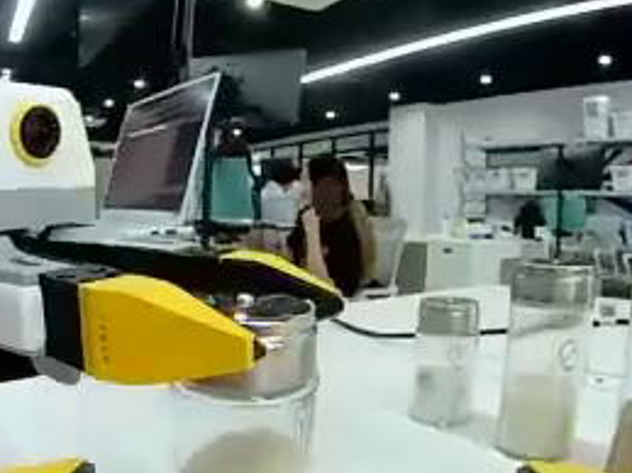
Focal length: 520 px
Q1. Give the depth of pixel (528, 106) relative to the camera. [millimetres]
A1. 5399 millimetres

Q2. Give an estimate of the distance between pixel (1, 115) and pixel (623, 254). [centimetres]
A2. 499.8 centimetres

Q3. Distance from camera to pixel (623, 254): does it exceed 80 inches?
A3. yes

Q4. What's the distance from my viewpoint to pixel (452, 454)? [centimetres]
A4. 29.9 centimetres

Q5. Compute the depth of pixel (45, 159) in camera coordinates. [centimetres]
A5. 19.4 centimetres

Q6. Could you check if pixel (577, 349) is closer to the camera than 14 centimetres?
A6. no

